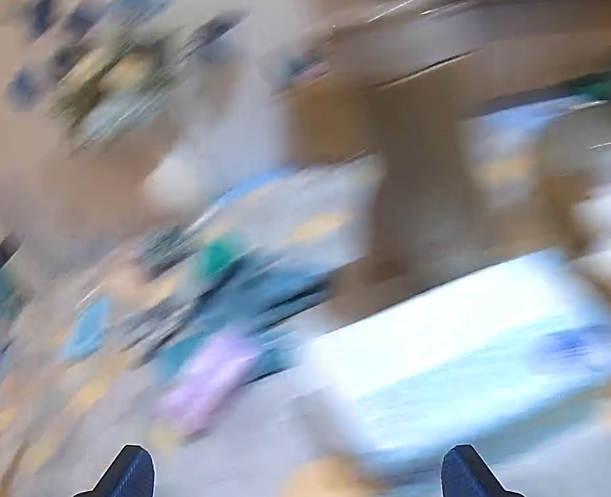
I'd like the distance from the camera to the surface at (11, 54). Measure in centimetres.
About 46.0 cm from the camera.
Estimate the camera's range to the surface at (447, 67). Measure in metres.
0.166 m, roughly.
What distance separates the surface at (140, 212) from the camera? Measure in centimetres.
64.2 cm.
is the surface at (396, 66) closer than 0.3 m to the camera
yep
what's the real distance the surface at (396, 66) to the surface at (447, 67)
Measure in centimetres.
I get 2.5 cm.
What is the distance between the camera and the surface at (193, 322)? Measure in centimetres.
The surface at (193, 322) sits about 34.7 cm away.
